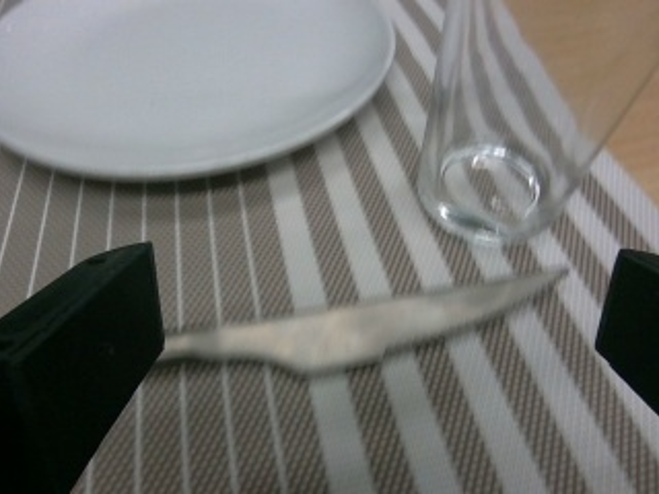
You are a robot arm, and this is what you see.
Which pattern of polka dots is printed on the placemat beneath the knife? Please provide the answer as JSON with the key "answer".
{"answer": "The placemat does not have polka dots; it has a pattern of stripes."}
Is the surface at (48, 25) more distant from the camera than 0.1 m? Reply YES or NO.
YES
Give the depth of the surface at (194, 373) relative to the camera.
about 0.140 m
Does the camera see the surface at (445, 472) from a shorter distance than the knife at (355, 328)? Reply YES or NO.
YES
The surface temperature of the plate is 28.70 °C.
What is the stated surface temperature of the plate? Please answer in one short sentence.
The surface temperature of the plate is 28.70 °C.
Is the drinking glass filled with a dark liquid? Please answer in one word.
No
Between the knife at (355, 328) and the surface at (655, 361), how far is it?
about 0.083 m
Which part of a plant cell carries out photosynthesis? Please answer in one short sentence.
The chloroplast carries out photosynthesis in a plant cell.
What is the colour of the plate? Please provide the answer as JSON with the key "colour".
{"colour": "white"}
